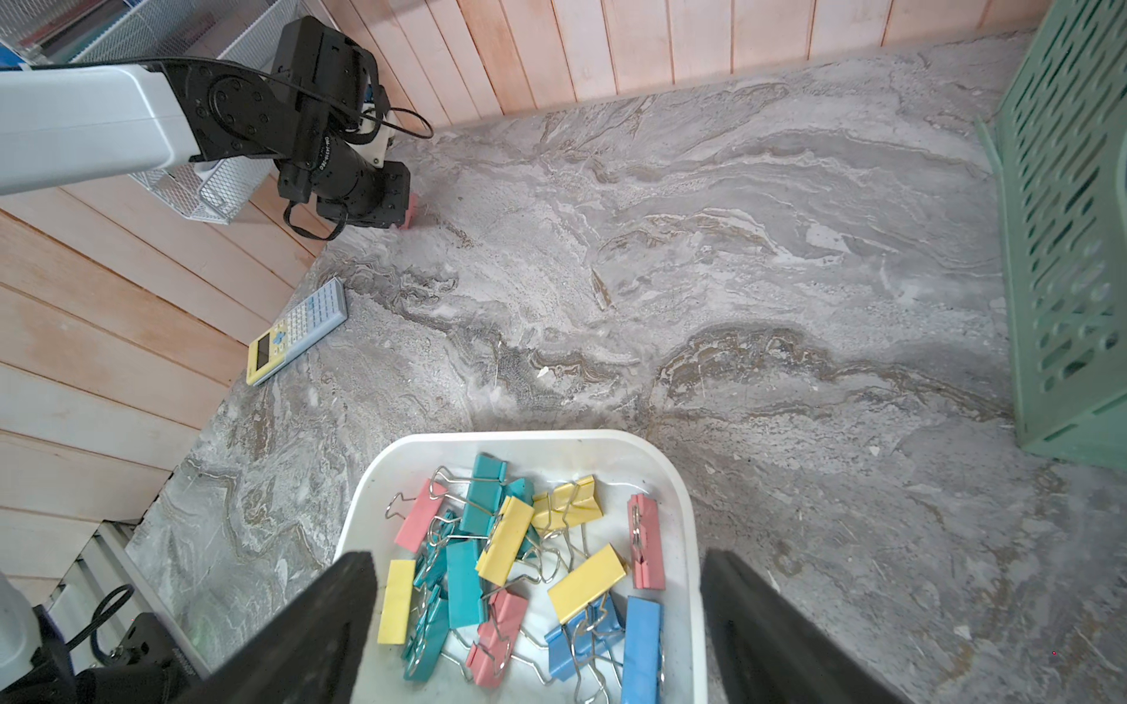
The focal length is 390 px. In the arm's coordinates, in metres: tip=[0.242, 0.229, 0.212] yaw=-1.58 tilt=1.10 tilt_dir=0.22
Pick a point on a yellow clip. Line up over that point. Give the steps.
Yellow clip: pixel (596, 575)
Spot straight below the gripper: (672, 608)
Error right in the picture ≈ -0.040 m
Error up in the picture ≈ 0.016 m
Picture right, in the arm's axes = (cos(yaw), sin(yaw)) = (cos(-1.58), sin(-1.58)) = (-0.009, -1.000)
Picture up, in the arm's axes = (-sin(yaw), cos(yaw)) = (1.000, -0.009)
Move = error right × picture right + error up × picture up = -0.040 × (-0.009, -1.000) + 0.016 × (1.000, -0.009) = (0.016, 0.040) m
New position = tip + move = (0.242, 0.229) + (0.016, 0.040) = (0.258, 0.269) m
Length of the move = √(0.016² + 0.040²) = 0.043 m
Lined up already (within 0.02 m)? 0.043 ≥ 0.02, so no
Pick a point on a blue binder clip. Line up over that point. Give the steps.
Blue binder clip: pixel (643, 612)
Spot straight below the gripper: (672, 608)
Error right in the picture ≈ -0.014 m
Error up in the picture ≈ -0.003 m
Picture right, in the arm's axes = (cos(yaw), sin(yaw)) = (cos(-1.58), sin(-1.58)) = (-0.009, -1.000)
Picture up, in the arm's axes = (-sin(yaw), cos(yaw)) = (1.000, -0.009)
Move = error right × picture right + error up × picture up = -0.014 × (-0.009, -1.000) + (-0.003) × (1.000, -0.009) = (-0.003, 0.014) m
New position = tip + move = (0.242, 0.229) + (-0.003, 0.014) = (0.239, 0.243) m
Length of the move = √((-0.003)² + 0.014²) = 0.014 m
Lined up already (within 0.02 m)? 0.014 < 0.02, so yes
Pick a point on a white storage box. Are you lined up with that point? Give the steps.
White storage box: pixel (546, 456)
Spot straight below the gripper: (672, 608)
Error right in the picture ≈ -0.067 m
Error up in the picture ≈ 0.085 m
Picture right, in the arm's axes = (cos(yaw), sin(yaw)) = (cos(-1.58), sin(-1.58)) = (-0.009, -1.000)
Picture up, in the arm's axes = (-sin(yaw), cos(yaw)) = (1.000, -0.009)
Move = error right × picture right + error up × picture up = -0.067 × (-0.009, -1.000) + 0.085 × (1.000, -0.009) = (0.086, 0.066) m
New position = tip + move = (0.242, 0.229) + (0.086, 0.066) = (0.328, 0.295) m
Length of the move = √(0.086² + 0.066²) = 0.108 m
Lined up (within 0.02 m)? 0.108 ≥ 0.02, so no
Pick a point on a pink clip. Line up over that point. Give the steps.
Pink clip: pixel (643, 507)
Spot straight below the gripper: (672, 608)
Error right in the picture ≈ -0.007 m
Error up in the picture ≈ 0.054 m
Picture right, in the arm's axes = (cos(yaw), sin(yaw)) = (cos(-1.58), sin(-1.58)) = (-0.009, -1.000)
Picture up, in the arm's axes = (-sin(yaw), cos(yaw)) = (1.000, -0.009)
Move = error right × picture right + error up × picture up = -0.007 × (-0.009, -1.000) + 0.054 × (1.000, -0.009) = (0.054, 0.007) m
New position = tip + move = (0.242, 0.229) + (0.054, 0.007) = (0.296, 0.236) m
Length of the move = √(0.054² + 0.007²) = 0.054 m
Lined up already (within 0.02 m)? 0.054 ≥ 0.02, so no
